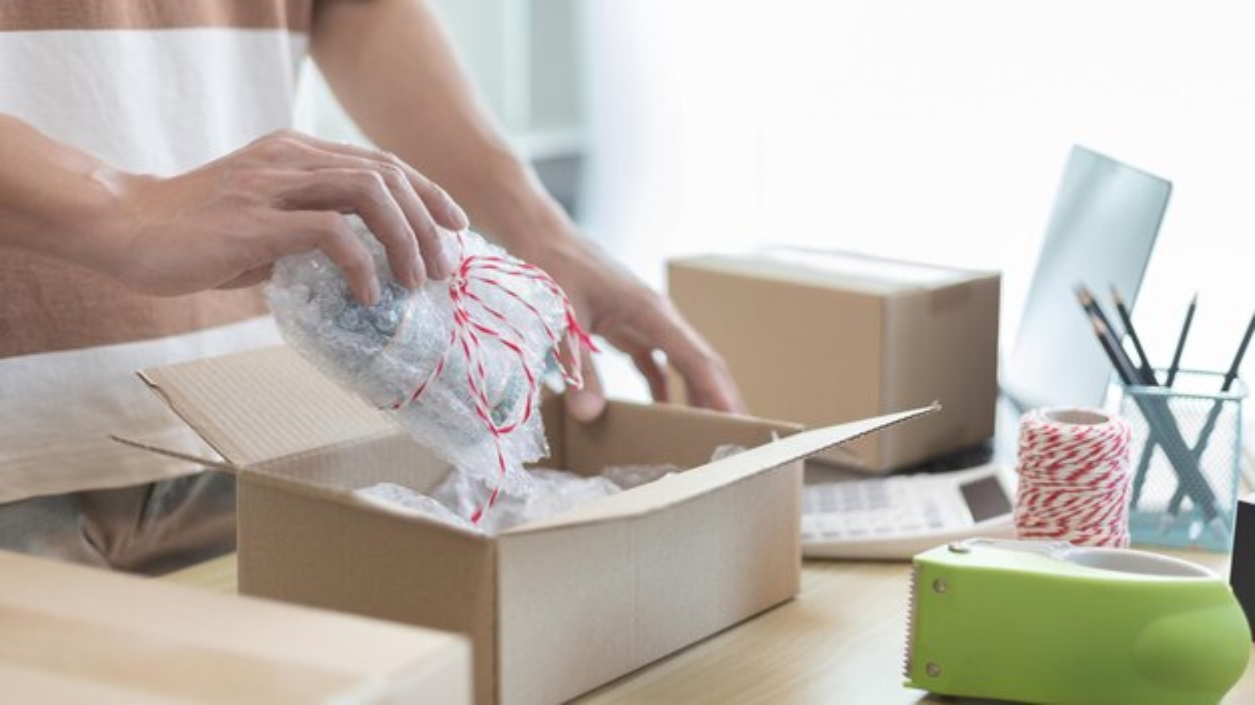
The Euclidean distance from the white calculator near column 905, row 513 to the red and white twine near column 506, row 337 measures 30 centimetres.
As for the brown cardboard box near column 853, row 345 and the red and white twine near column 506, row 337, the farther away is the brown cardboard box.
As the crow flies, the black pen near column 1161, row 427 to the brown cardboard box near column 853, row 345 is 26 centimetres.
